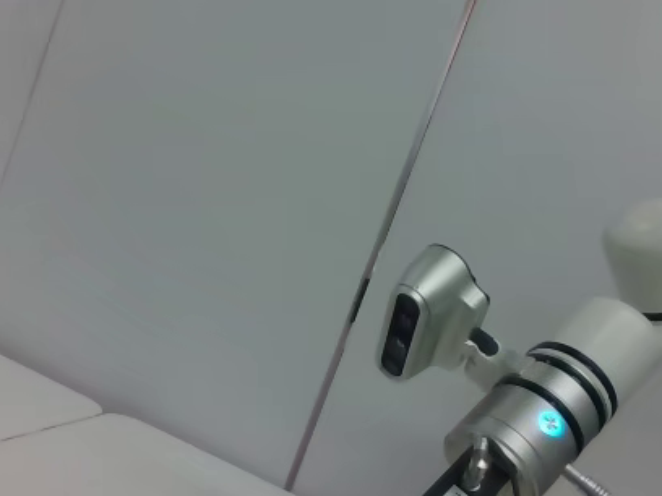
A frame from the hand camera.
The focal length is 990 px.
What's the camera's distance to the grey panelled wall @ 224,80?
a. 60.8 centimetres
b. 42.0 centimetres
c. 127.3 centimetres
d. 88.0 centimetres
d
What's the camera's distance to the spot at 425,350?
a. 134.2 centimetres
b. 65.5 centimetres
b
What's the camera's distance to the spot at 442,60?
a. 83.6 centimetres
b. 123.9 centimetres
a
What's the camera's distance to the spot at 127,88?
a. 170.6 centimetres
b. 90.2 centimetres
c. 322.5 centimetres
b
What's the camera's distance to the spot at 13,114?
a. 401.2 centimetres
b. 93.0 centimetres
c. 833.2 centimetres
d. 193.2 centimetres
b
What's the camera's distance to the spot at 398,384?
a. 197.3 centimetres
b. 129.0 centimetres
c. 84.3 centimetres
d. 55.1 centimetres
c
